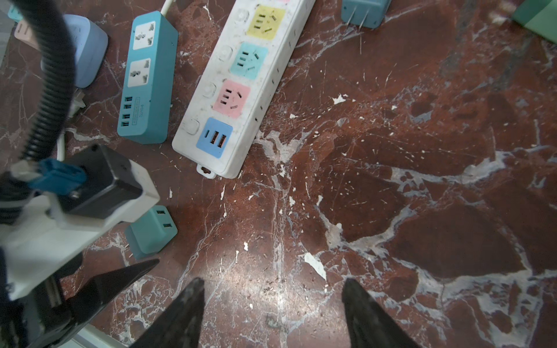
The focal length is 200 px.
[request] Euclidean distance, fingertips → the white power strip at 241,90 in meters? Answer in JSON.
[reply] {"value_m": 0.177}
